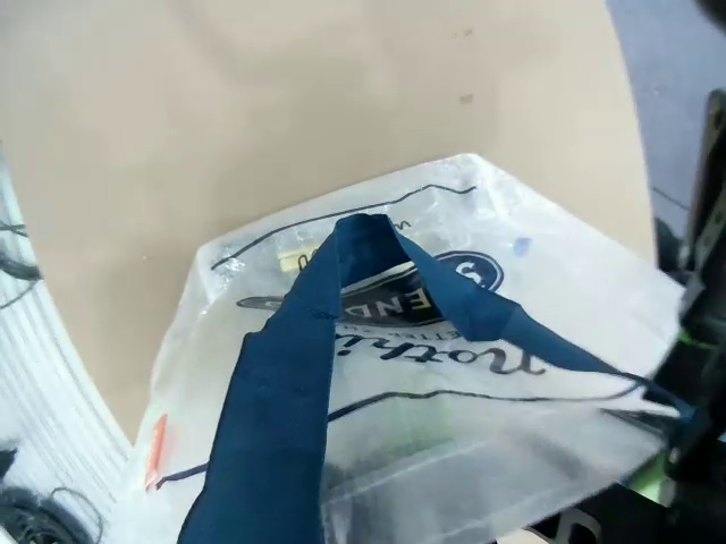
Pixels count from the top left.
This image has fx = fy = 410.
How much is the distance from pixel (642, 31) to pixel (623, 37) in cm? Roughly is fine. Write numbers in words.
eighteen centimetres
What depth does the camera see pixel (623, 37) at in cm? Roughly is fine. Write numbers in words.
one hundred thirty-four centimetres
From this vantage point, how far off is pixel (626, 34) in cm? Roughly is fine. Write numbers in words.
one hundred thirty-three centimetres
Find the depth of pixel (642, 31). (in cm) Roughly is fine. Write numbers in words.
one hundred thirty-five centimetres
